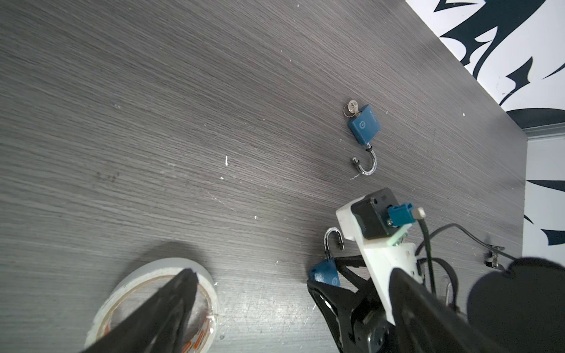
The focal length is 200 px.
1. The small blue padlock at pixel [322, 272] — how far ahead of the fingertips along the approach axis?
4.2 in
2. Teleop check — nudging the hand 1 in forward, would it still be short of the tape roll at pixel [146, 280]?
Yes
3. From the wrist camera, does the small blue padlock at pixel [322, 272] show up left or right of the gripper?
Right
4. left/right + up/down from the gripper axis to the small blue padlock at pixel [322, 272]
1.7 in to the right, then 5.3 in down
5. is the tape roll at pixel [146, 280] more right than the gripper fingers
No
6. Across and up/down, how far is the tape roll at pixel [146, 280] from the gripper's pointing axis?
4.5 in to the left, then 2.3 in down
